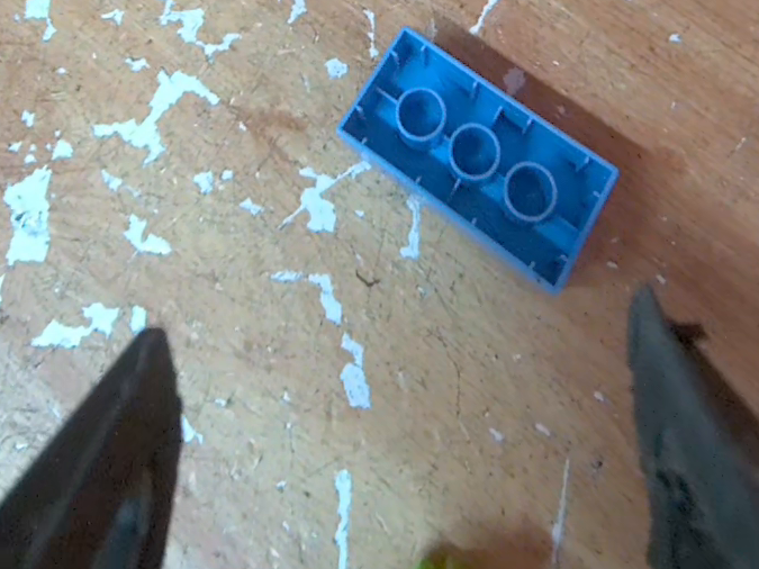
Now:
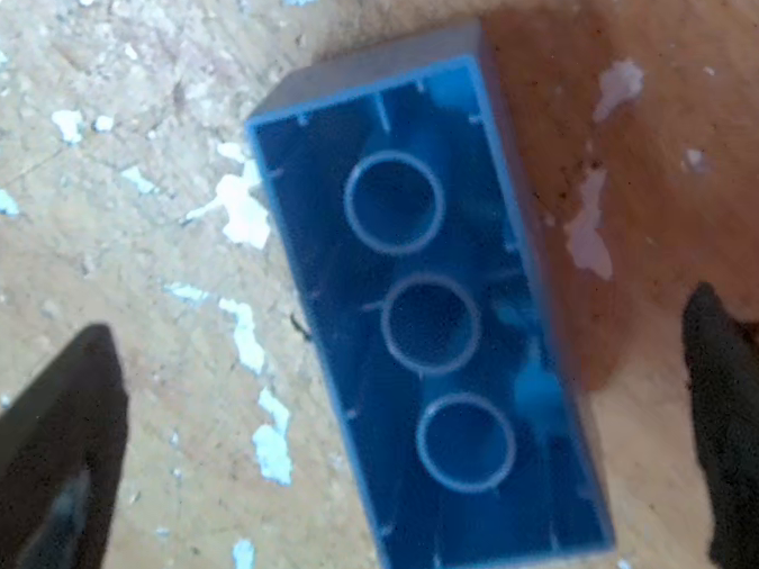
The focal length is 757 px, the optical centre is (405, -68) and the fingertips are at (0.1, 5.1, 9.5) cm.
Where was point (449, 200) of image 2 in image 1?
[447, 107]
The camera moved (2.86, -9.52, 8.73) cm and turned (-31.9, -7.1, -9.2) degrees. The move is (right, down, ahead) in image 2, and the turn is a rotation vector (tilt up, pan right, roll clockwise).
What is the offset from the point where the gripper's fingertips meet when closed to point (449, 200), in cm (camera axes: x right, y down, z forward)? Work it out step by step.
In image 1: (447, 107)
Lens distortion: small
Corrected for the turn = (447, 107) rotated by (31.9, 7.1, 9.2) degrees = (552, -313)
Parallax in y = -313 - 200 = -513 px
Pixels from centre = -313 - (-68) = -245 px
Depth = (focal length × move down - pixels from centre × move ahead) / parallax = (757 × (-9.52) - (-245) × 8.73) / (-513) = (-7206.64 - (-2138.85)) / (-513) = -5067.79 / (-513) = 9.9 cm
Right of the camera ≈ 0.6 cm
Down from the camera ≈ 3.3 cm
Offset = (right, down, depth) - fingertips = (0.6, 3.3, 9.9) - (0.1, 5.1, 9.5) = (0.5, -1.8, 0.4) cm
Between the fingers? maybe
